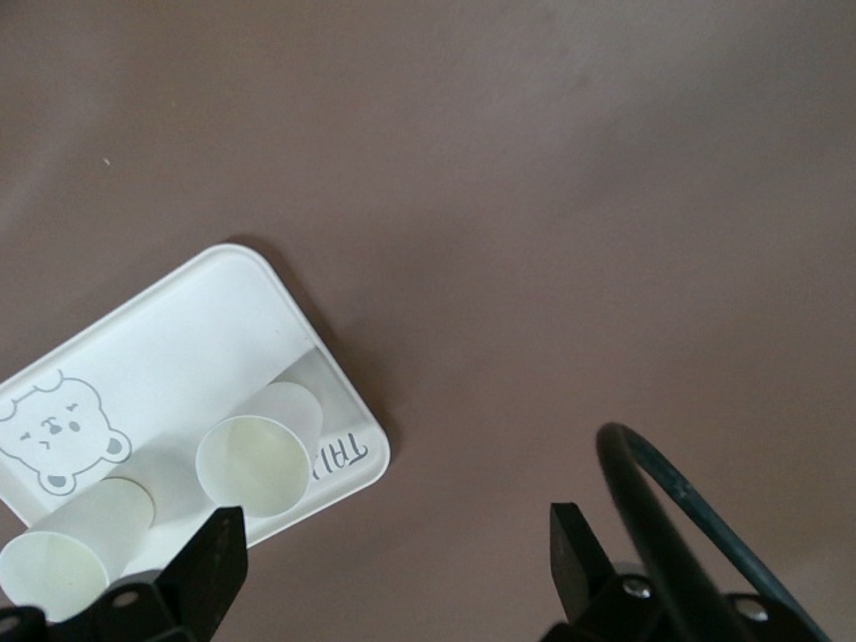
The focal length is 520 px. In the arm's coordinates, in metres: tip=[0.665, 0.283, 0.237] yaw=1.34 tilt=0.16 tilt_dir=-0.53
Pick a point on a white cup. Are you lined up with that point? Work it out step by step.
White cup: pixel (238, 478)
Where the gripper would land: (428, 318)
Gap right in the picture ≈ -0.124 m
Gap up in the picture ≈ -0.088 m
Picture right, in the arm's axes = (cos(yaw), sin(yaw)) = (cos(1.34), sin(1.34)) = (0.229, 0.973)
Picture up, in the arm's axes = (-sin(yaw), cos(yaw)) = (-0.973, 0.229)
Move = gap right × picture right + gap up × picture up = -0.124 × (0.229, 0.973) + (-0.088) × (-0.973, 0.229) = (0.057, -0.141) m
New position = tip + move = (0.665, 0.283) + (0.057, -0.141) = (0.722, 0.142) m
Distance to move = √(0.057² + (-0.141)²) = 0.152 m
Lined up (within 0.02 m)? 0.152 ≥ 0.02, so no
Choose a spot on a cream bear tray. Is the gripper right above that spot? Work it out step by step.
Cream bear tray: pixel (123, 401)
Where the gripper would land: (428, 318)
Gap right in the picture ≈ -0.243 m
Gap up in the picture ≈ -0.065 m
Picture right, in the arm's axes = (cos(yaw), sin(yaw)) = (cos(1.34), sin(1.34)) = (0.229, 0.973)
Picture up, in the arm's axes = (-sin(yaw), cos(yaw)) = (-0.973, 0.229)
Move = gap right × picture right + gap up × picture up = -0.243 × (0.229, 0.973) + (-0.065) × (-0.973, 0.229) = (0.008, -0.251) m
New position = tip + move = (0.665, 0.283) + (0.008, -0.251) = (0.673, 0.032) m
Distance to move = √(0.008² + (-0.251)²) = 0.251 m
Lined up (within 0.02 m)? 0.251 ≥ 0.02, so no
